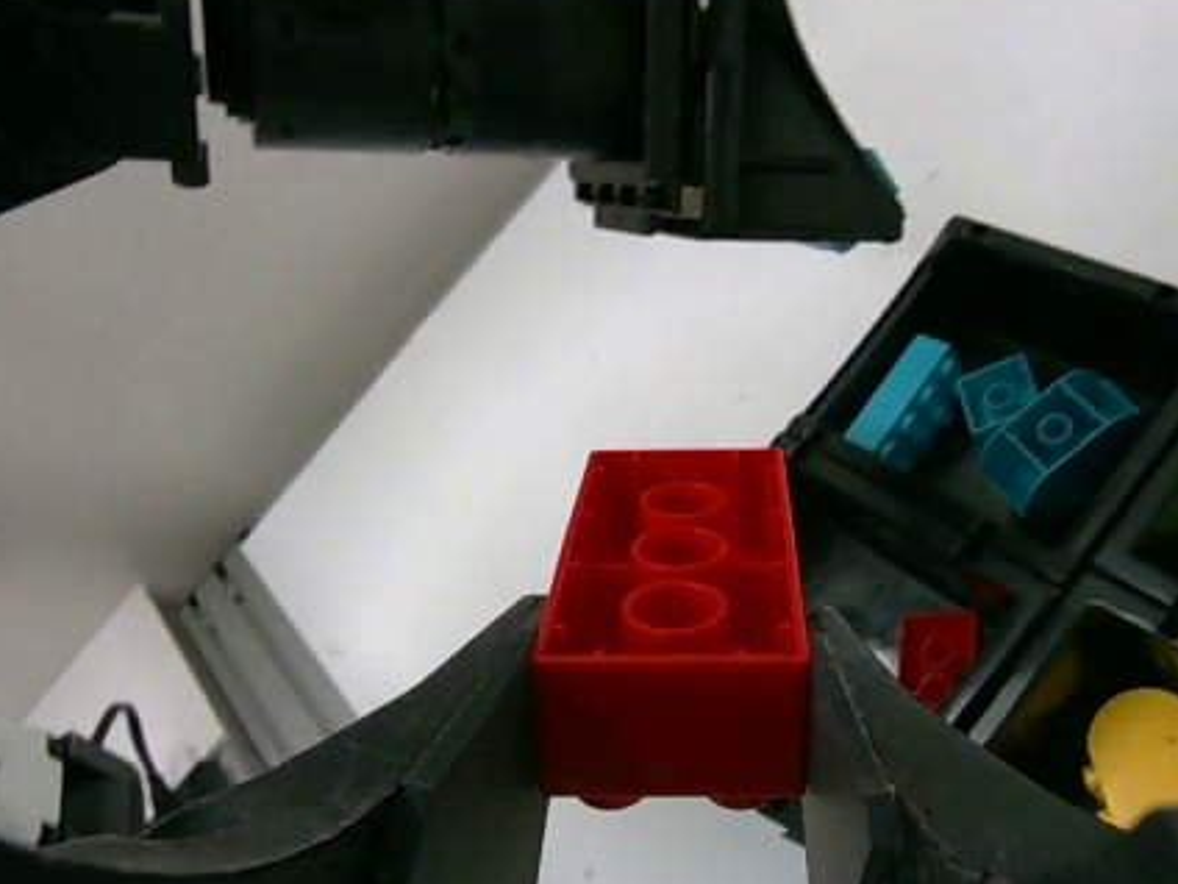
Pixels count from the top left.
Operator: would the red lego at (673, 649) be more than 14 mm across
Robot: Yep
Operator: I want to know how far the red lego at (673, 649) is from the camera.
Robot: 0.127 m
